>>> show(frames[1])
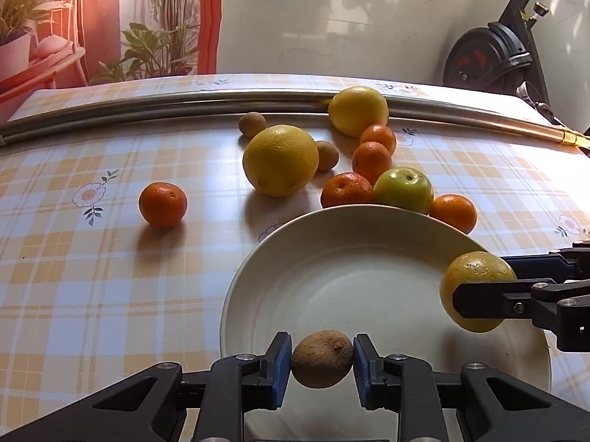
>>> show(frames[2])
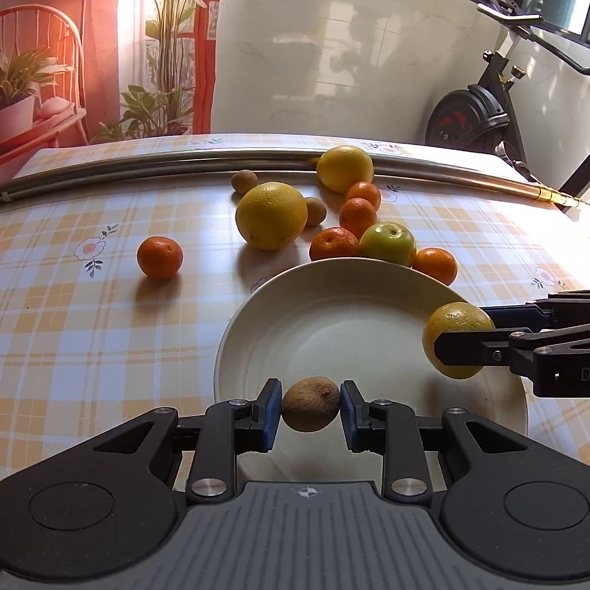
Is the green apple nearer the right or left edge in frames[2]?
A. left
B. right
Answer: B
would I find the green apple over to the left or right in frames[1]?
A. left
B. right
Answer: B
